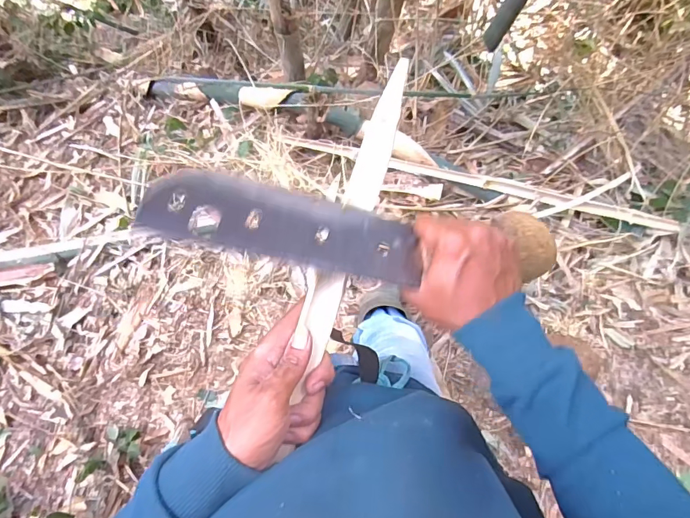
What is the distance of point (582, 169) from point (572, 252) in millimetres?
555

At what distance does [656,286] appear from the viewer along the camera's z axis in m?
1.37

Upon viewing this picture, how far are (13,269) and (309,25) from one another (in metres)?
1.49

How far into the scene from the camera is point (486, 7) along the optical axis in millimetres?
1783

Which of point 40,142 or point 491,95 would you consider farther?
point 40,142

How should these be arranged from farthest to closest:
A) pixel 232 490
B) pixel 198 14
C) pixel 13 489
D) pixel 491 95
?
1. pixel 198 14
2. pixel 491 95
3. pixel 13 489
4. pixel 232 490

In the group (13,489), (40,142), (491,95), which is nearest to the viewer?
(13,489)

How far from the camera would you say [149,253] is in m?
1.39

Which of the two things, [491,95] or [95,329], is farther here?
[491,95]

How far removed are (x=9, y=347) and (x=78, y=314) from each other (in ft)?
0.85

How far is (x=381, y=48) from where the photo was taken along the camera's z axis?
144.0 cm

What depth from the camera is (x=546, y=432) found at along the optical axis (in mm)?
311

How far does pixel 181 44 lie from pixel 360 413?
2.53 metres

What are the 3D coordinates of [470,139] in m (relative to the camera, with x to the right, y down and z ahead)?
(0.507, -0.484, 1.746)

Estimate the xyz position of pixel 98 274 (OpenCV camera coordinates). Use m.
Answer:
(-0.802, 0.050, 1.403)

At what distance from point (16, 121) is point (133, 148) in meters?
0.71

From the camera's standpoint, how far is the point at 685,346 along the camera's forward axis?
4.192ft

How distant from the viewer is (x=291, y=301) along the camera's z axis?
4.321 feet

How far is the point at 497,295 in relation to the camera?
0.34 meters

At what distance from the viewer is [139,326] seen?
130.3 centimetres

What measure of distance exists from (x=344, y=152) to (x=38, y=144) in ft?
4.73

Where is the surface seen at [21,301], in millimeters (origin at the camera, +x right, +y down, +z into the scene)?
(-1041, 136, 1388)

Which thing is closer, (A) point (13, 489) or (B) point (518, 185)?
(A) point (13, 489)
